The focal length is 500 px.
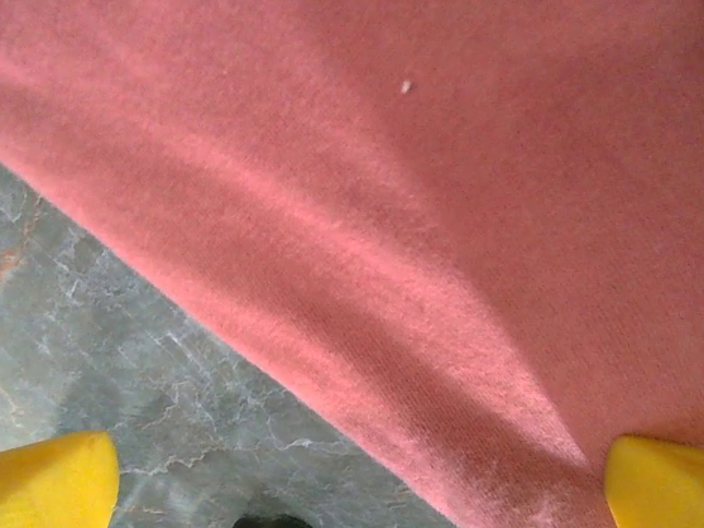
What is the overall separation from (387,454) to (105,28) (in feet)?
0.334

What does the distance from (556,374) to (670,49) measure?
52 mm

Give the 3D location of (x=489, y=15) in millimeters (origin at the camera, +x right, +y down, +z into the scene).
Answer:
(17, -31, 62)

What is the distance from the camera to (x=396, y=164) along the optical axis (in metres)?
0.079

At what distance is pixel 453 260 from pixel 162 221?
0.209 feet

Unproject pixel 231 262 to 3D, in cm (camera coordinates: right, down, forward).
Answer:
(-2.5, 0.0, 10.5)

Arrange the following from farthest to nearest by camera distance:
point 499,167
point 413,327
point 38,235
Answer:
point 38,235 → point 413,327 → point 499,167

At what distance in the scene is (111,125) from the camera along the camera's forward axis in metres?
0.099

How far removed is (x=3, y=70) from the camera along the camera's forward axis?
10.3cm

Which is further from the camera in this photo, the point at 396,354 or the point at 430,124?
the point at 396,354

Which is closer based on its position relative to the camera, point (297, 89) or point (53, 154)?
point (297, 89)

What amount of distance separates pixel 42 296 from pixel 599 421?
15.2cm

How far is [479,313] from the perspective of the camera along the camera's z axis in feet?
0.278

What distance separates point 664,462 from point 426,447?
0.142ft

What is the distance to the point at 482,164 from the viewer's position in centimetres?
7.3

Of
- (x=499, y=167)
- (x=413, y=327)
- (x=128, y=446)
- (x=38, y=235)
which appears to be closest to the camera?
(x=499, y=167)

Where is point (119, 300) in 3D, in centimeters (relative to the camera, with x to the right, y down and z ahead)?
(-6.2, 1.0, 13.3)

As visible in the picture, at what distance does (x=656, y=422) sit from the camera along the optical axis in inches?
3.17

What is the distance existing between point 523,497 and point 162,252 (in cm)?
9.2

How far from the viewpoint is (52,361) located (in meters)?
0.171

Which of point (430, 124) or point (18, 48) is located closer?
point (430, 124)

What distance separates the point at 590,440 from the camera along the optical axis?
8.8 centimetres

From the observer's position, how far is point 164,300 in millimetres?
124
